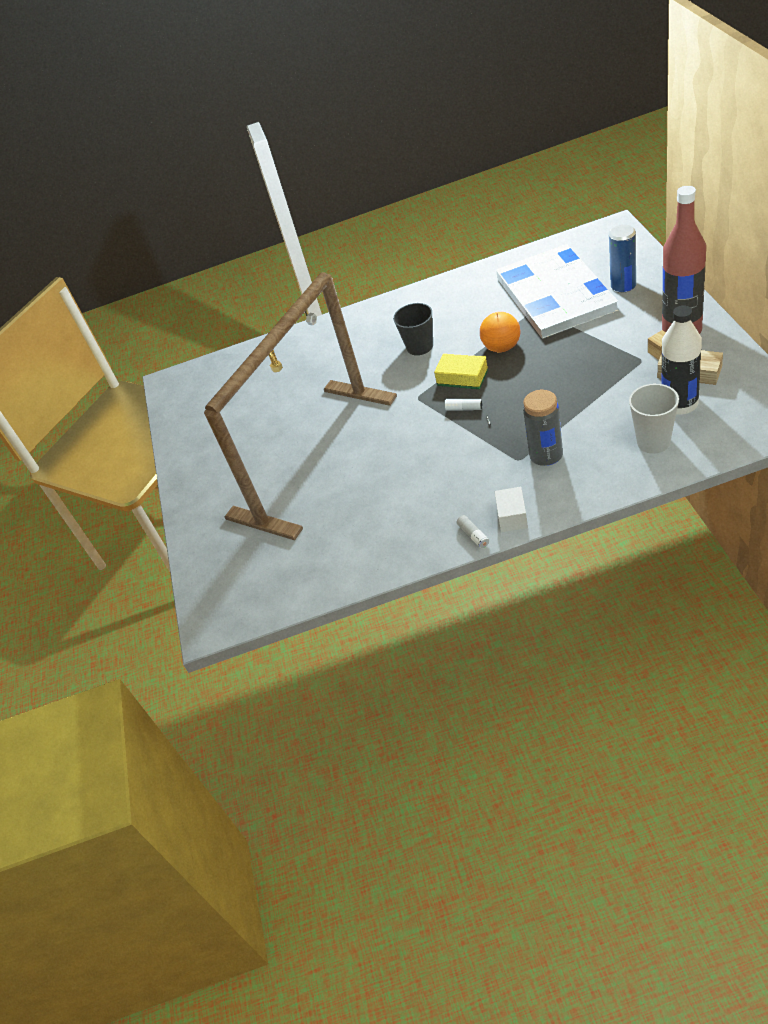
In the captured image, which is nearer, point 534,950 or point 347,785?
point 534,950

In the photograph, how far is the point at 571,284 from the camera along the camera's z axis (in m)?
1.966

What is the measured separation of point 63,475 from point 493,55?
2.559 metres

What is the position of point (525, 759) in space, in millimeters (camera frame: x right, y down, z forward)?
(348, 609, 2289)

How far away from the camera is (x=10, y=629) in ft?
9.653

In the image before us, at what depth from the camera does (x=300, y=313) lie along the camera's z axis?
1.642m

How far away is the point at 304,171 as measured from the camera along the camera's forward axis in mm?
3972

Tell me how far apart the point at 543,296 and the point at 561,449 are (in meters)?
0.459

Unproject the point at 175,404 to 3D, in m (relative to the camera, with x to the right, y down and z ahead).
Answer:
(-0.453, -0.234, 2.019)

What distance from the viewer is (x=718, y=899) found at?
1.986m

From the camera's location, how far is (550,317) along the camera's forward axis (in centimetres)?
190.7

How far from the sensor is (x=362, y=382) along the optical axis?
188.3 centimetres

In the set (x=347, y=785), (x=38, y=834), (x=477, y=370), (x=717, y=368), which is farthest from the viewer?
(x=347, y=785)

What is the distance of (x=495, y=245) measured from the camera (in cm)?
379.6

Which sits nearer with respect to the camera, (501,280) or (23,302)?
(501,280)

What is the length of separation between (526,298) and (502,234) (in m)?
2.006

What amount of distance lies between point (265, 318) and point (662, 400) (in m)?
2.458
